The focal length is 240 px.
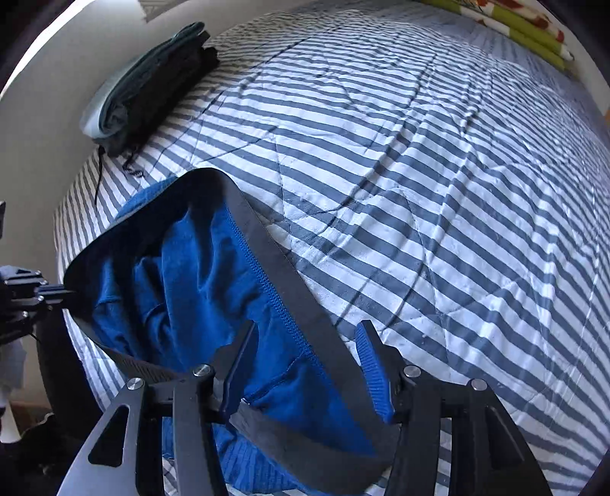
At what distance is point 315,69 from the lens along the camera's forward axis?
25.9 cm

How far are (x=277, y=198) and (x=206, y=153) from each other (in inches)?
4.94

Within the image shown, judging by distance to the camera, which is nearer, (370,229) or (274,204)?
(370,229)

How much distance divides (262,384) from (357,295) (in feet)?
0.303

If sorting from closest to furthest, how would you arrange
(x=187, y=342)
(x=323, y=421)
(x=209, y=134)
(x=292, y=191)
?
(x=323, y=421), (x=187, y=342), (x=292, y=191), (x=209, y=134)

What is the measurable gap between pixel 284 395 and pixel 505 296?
0.183m

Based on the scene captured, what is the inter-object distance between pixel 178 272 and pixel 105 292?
8.2 cm

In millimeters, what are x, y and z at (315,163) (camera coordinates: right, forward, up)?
(9, 201, 92)

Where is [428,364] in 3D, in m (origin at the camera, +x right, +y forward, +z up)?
(0.085, 0.136, -0.070)

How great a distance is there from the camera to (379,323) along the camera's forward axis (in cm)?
15.2

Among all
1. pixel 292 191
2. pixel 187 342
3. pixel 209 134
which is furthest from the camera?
pixel 209 134

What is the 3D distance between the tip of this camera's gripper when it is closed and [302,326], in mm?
29

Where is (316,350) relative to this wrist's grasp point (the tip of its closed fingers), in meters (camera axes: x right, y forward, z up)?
(0.006, 0.022, -0.022)

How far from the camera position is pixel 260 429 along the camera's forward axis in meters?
0.127

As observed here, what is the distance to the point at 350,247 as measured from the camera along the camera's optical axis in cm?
17.2

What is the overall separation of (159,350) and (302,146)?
0.228 meters

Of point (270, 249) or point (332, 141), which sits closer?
point (270, 249)

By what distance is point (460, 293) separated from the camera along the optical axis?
145 mm

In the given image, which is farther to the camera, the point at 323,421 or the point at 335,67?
the point at 335,67

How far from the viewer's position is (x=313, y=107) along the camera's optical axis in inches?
8.90

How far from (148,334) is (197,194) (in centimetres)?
13.2

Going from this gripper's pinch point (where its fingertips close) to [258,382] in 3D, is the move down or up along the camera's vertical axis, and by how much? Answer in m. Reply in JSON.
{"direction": "down", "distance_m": 0.047}

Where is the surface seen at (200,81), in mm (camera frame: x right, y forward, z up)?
(-203, 314, 350)

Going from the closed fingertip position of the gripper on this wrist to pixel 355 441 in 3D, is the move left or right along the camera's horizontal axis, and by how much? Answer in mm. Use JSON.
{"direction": "right", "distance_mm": 33}

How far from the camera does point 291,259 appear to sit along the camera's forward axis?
0.586 ft

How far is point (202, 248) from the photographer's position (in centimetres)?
17.8

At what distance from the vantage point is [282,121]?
8.97 inches
